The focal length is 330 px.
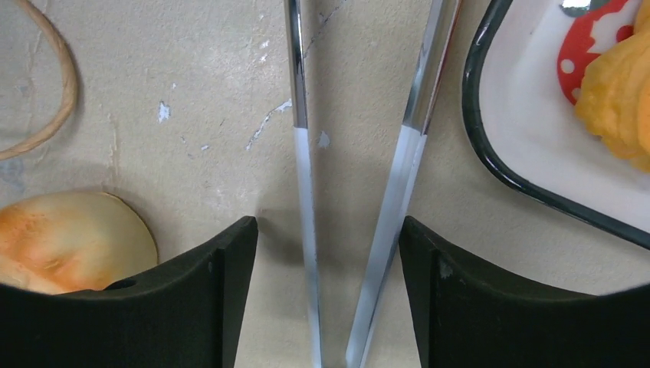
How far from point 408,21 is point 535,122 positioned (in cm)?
6.4

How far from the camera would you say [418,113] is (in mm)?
136

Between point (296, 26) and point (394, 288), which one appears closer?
point (296, 26)

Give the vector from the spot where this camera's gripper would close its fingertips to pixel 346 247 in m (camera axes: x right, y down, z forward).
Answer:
(0.008, 0.012, 0.006)

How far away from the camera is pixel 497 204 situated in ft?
0.476

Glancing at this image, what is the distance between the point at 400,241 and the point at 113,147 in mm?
137

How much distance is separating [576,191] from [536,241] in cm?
2.8

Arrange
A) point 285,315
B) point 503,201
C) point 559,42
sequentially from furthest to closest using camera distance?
point 285,315 > point 503,201 > point 559,42

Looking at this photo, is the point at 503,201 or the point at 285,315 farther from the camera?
the point at 285,315

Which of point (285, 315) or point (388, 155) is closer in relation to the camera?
point (388, 155)

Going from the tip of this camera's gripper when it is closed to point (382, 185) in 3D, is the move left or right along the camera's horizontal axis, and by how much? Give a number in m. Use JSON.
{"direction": "right", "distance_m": 0.024}

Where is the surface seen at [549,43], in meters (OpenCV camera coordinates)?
(0.082, -0.054, 0.122)

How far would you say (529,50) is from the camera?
0.123 metres

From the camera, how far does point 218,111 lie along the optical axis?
141mm

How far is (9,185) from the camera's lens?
0.518 feet

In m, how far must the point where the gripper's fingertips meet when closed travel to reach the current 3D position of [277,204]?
0.025

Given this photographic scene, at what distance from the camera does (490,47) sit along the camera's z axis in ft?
0.402

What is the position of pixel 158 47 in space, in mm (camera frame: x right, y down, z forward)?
(-72, -58, 136)

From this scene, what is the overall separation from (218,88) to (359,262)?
100mm

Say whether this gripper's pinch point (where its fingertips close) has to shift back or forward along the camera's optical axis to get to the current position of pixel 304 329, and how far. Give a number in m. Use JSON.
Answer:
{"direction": "forward", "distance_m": 0.022}

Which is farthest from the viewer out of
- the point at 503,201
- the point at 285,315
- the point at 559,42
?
the point at 285,315

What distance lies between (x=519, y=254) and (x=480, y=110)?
70 millimetres

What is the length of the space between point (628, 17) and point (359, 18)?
0.317 feet

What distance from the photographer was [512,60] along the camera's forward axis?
0.408 feet

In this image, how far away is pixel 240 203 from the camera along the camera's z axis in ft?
0.502

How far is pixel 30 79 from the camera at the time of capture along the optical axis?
14.2cm

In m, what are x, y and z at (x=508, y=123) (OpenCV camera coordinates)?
(0.070, -0.026, 0.131)
